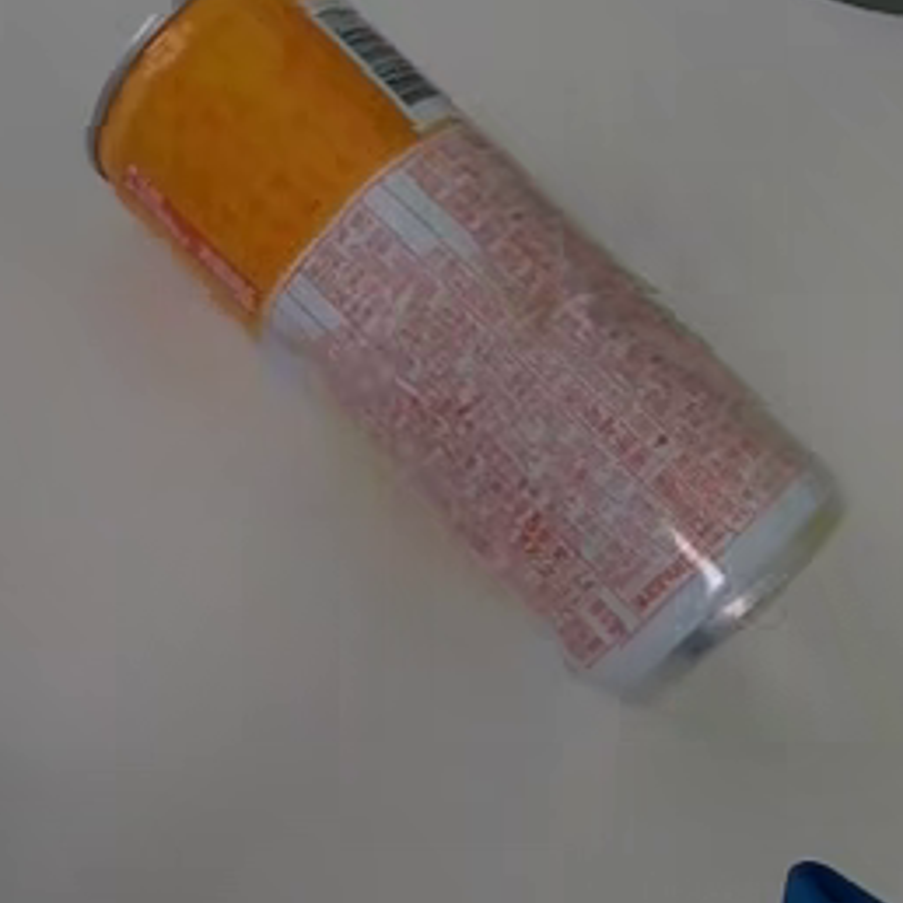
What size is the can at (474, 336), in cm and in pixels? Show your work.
Physical size ≈ 13.1 cm
Edge pixels: (162, 14), (747, 617)
Size in the image = √((747 - 162)² + (617 - 14)²) = 840 px
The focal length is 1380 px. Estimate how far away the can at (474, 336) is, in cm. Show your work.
Depth = focal length × physical size / size in the image = 1380 × 13.1 / 840 = 21.5 cm
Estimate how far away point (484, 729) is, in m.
0.244
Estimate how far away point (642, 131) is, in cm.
27.9
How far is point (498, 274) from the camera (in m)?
0.211
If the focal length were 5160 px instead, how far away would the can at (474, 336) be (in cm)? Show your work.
Depth = focal length × physical size / size in the image = 5160 × 13.1 / 840 = 80.5 cm
